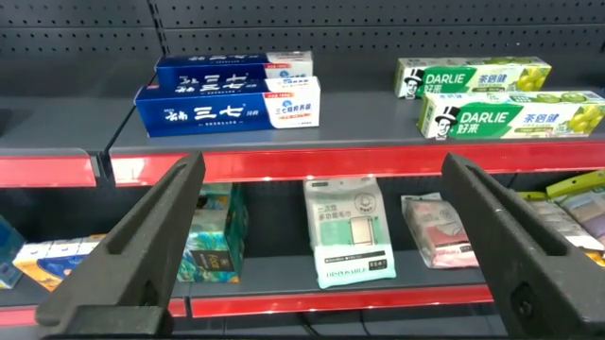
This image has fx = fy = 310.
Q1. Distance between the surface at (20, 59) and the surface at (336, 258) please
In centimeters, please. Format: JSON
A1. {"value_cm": 71.9}

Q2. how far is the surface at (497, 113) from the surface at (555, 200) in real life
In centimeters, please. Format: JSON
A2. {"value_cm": 65.6}

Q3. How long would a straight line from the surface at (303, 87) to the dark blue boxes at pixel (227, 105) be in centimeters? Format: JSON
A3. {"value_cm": 10.0}

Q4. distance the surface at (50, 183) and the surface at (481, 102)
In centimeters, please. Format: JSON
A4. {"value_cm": 55.5}

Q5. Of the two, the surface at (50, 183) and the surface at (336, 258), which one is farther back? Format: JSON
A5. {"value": "surface at (336, 258)"}

